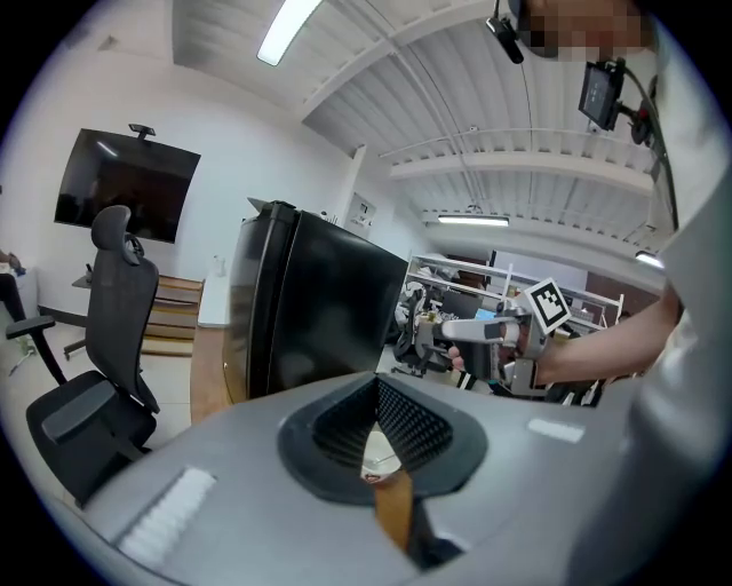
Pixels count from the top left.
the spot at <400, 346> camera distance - 1.75m
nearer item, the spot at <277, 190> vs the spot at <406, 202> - the spot at <277, 190>
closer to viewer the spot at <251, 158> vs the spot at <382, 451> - the spot at <382, 451>
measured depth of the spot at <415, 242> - 3.73m
